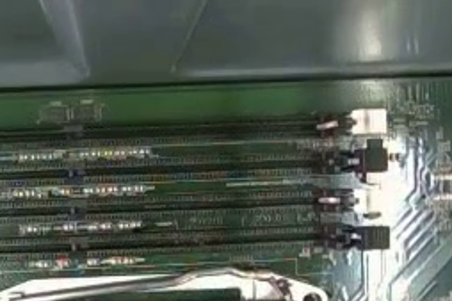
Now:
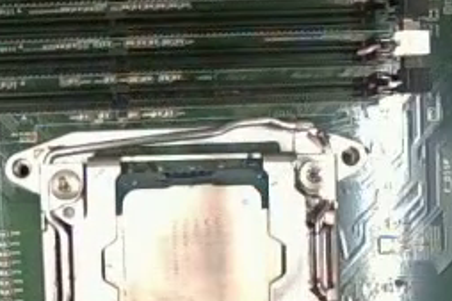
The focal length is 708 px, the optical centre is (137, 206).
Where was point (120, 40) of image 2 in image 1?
[79, 187]
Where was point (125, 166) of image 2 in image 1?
out of view
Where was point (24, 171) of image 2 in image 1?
out of view
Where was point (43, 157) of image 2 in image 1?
out of view
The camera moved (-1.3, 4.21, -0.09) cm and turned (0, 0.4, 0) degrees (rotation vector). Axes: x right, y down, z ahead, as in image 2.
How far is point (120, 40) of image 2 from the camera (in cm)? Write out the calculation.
Match in image 1: (79, 187)
Lens distortion: small
Without the rotation = (79, 187) rotated by (0, -0.4, 0) degrees = (74, 187)
Shift in y = 187 − 40 = 147 px
Pixels from centre = 187 − 206 = -19 px
Depth = (focal length × move down − pixels from centre × move ahead) ÷ shift = (708 × 4.21 − (-19) × (-0.09)) ÷ 147 = (2980.68 − 1.71) ÷ 147 = 2978.97 ÷ 147 = 20.3 cm
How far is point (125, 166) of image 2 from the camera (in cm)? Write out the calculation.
Match in image 1: out of view, so can't triangulate
Estimated depth ≈ 20.0 cm
